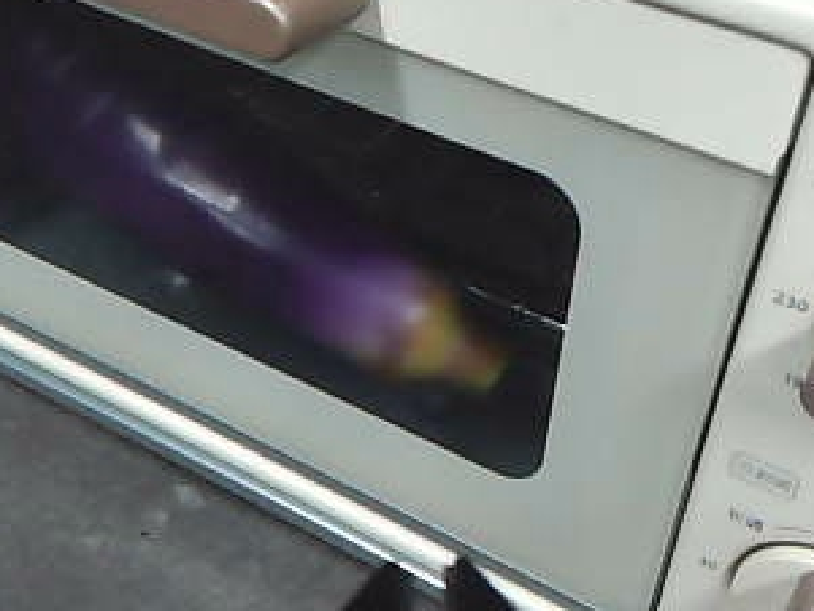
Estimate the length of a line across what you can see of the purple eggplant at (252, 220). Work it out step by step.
Real span ≈ 13.8 cm
Endpoints: (23, 67), (495, 382)
Apparent span = √((495 − 23)² + (382 − 67)²) = 567 px
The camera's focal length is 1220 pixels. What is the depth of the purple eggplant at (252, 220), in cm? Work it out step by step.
Distance = focal length × real span / apparent span = 1220 × 13.8 / 567 = 29.7 cm
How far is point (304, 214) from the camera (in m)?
0.275
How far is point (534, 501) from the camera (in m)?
0.288
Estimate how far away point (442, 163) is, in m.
0.243
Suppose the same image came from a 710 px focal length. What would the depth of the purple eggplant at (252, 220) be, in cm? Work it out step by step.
Distance = focal length × real span / apparent span = 710 × 13.8 / 567 = 17.3 cm
